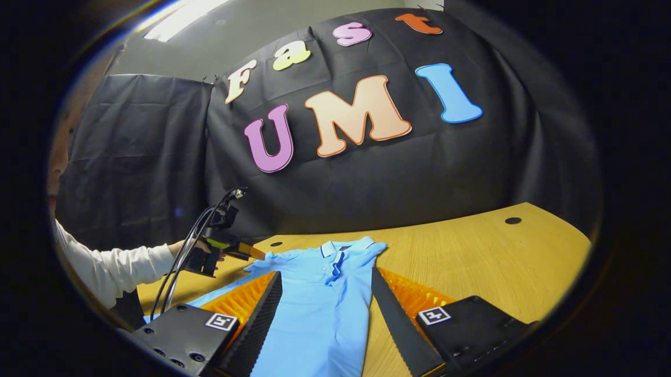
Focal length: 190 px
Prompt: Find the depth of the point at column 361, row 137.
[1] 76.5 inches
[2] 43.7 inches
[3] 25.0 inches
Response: [3] 25.0 inches

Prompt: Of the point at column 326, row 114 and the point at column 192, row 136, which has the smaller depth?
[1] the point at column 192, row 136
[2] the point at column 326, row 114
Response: [2] the point at column 326, row 114

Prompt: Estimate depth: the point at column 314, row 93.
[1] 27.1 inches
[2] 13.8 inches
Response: [1] 27.1 inches

